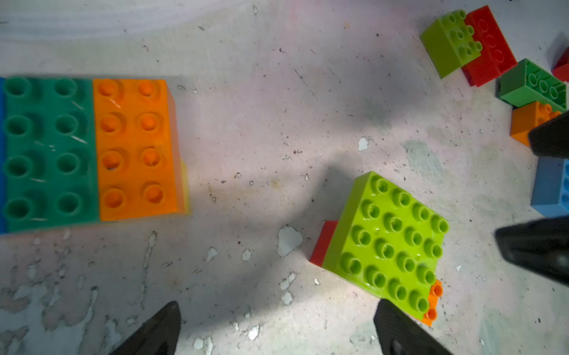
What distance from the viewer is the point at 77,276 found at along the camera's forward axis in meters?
0.114

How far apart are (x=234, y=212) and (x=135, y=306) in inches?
3.03

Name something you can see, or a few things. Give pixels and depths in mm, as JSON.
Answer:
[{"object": "green-orange block", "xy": [89, 150], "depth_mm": 89}]

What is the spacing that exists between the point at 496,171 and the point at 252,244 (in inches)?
10.09

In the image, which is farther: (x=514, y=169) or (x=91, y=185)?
(x=514, y=169)

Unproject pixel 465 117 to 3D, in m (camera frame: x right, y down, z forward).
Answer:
(0.190, -0.069, 0.202)

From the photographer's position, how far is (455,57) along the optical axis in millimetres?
184

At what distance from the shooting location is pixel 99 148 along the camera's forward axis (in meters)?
0.091

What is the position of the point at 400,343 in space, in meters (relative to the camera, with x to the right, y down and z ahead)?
(0.045, 0.053, 0.074)

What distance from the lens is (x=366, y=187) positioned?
120mm

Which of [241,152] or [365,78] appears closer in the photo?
[241,152]

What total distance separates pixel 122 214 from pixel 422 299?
0.168 metres

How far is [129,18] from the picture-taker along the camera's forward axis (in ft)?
0.452

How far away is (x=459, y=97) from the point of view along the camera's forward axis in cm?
20.4

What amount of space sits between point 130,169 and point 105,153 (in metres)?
0.012

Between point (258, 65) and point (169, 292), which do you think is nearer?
point (169, 292)

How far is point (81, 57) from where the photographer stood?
12.8 centimetres

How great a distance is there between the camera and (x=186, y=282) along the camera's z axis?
0.126m
